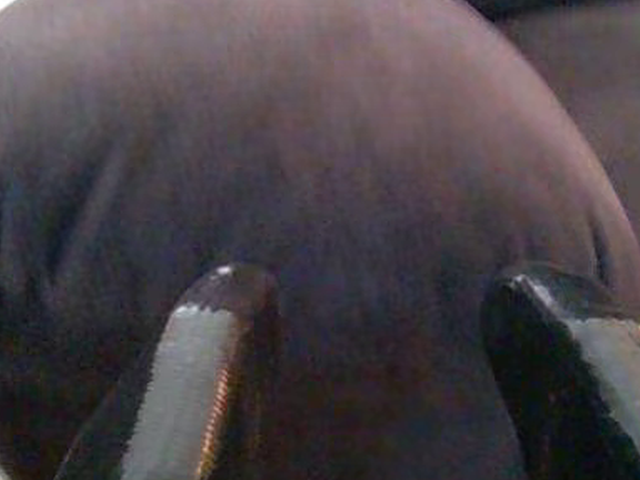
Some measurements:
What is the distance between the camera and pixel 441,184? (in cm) Around 18.4 centimetres
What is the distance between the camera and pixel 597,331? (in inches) Around 2.8 inches
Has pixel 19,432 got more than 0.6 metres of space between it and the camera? No
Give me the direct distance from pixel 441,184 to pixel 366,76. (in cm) Around 4.0 centimetres
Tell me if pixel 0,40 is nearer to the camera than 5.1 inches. No
